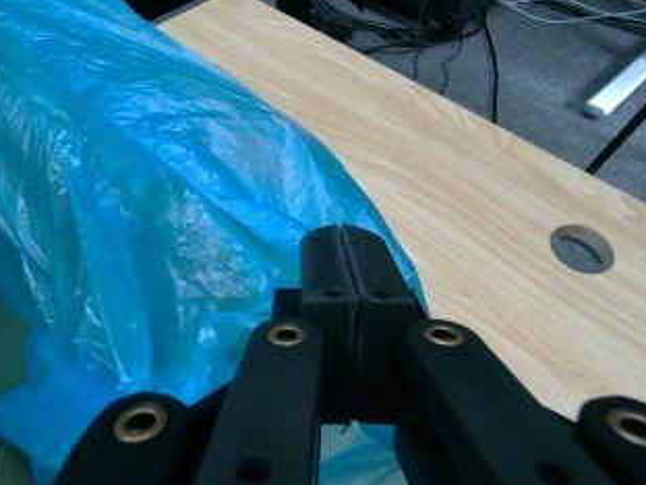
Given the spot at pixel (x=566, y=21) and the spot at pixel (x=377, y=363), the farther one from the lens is the spot at pixel (x=566, y=21).
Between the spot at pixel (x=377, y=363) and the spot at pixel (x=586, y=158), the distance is 1.45 m.
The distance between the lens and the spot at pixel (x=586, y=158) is 1.31 m.
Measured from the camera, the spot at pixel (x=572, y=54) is 1.59 m away.
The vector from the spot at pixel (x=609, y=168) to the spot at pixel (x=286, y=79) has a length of 1.13 m.
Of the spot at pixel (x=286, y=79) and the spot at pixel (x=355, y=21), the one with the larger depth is the spot at pixel (x=355, y=21).
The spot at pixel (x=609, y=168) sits 1.28 m from the camera.
